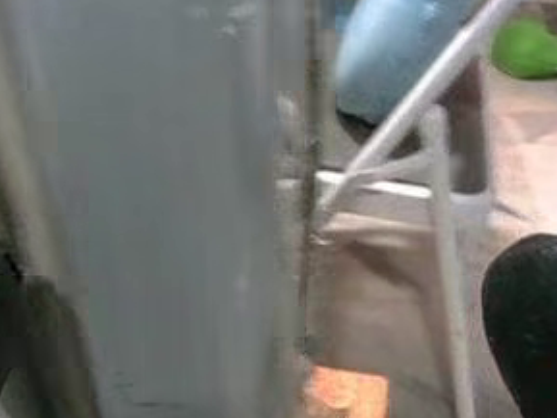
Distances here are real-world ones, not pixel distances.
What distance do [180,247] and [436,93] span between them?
0.680 metres

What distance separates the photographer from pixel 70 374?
0.316 feet

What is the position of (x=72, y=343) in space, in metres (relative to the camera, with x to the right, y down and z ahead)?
(-0.025, 0.017, 0.094)

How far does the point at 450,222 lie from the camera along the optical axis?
819 mm

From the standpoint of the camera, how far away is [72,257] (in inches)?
3.65

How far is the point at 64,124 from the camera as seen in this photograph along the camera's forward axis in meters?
0.088

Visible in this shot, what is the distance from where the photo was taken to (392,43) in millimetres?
822

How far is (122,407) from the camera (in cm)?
9.8

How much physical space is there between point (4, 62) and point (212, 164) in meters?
0.026

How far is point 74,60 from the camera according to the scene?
8.2cm

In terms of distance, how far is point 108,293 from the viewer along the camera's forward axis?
9.5cm

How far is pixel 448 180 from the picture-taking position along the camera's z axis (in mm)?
801

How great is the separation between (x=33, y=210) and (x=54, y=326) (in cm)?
1.5

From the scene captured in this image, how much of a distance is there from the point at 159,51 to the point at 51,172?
21 millimetres

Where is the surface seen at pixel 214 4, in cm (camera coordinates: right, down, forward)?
(-0.7, -2.1, 8.0)

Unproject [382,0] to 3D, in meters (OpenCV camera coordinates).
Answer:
(0.107, -0.216, 0.838)

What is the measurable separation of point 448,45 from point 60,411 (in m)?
0.731
